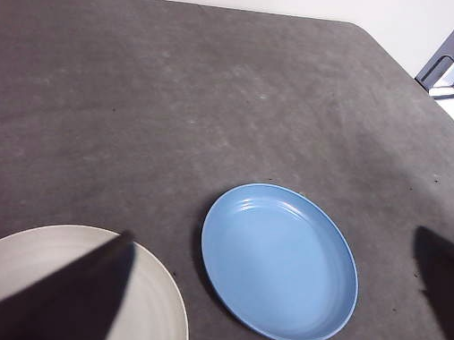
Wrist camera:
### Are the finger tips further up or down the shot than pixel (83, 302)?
Up.

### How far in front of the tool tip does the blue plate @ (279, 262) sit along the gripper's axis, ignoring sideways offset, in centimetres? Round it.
30 cm.

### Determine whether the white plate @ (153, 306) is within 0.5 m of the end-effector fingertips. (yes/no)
Yes.

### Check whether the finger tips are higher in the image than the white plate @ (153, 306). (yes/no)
Yes.

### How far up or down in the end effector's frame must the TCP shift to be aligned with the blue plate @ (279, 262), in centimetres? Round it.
23 cm down.

